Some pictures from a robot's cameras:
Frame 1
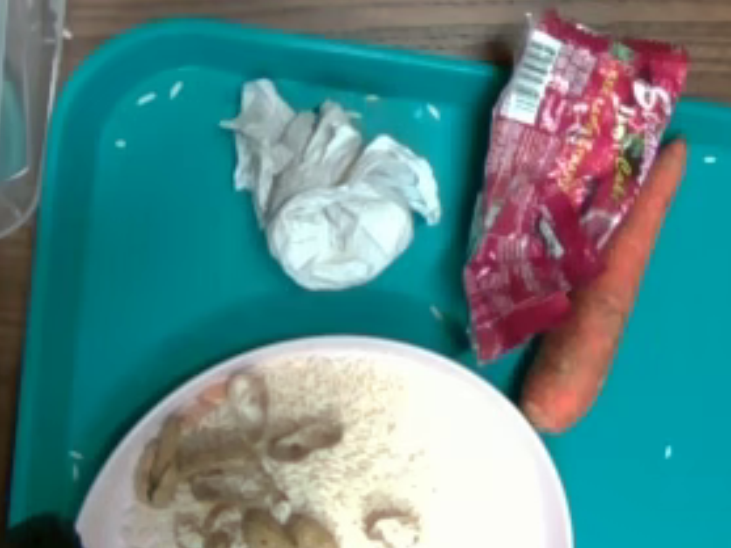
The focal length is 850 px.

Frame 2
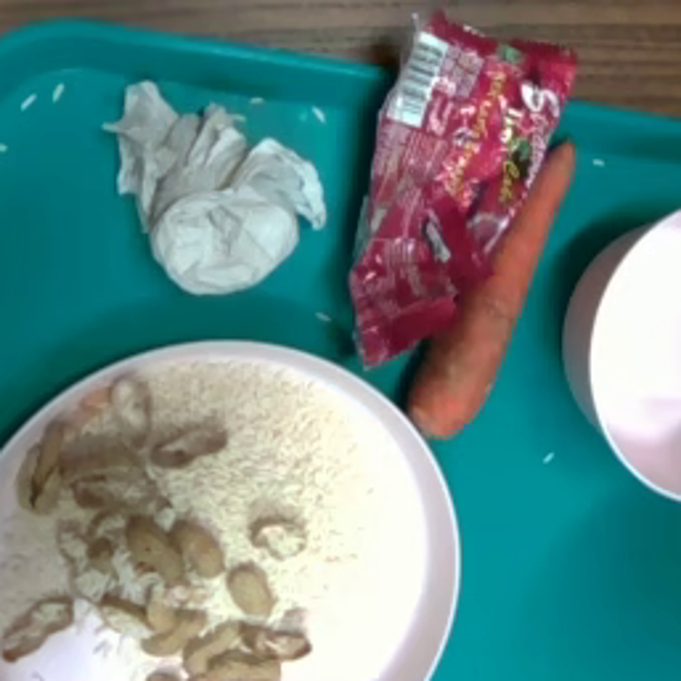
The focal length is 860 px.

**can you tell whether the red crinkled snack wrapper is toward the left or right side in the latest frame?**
right

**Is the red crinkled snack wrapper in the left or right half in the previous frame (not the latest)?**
right

